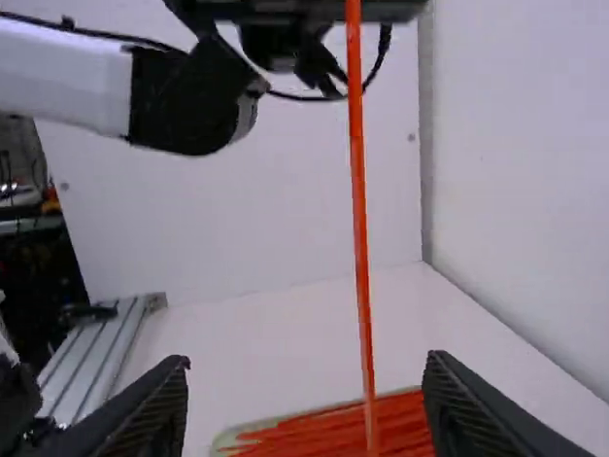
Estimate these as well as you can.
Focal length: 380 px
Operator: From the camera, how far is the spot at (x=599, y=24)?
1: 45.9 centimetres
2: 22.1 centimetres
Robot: 1
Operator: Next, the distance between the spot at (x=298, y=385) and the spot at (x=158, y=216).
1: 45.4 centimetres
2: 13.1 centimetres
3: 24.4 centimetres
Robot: 1
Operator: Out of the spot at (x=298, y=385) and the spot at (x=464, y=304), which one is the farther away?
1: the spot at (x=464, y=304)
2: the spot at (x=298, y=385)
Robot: 1
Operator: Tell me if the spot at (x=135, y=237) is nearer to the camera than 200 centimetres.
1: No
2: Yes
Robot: 2
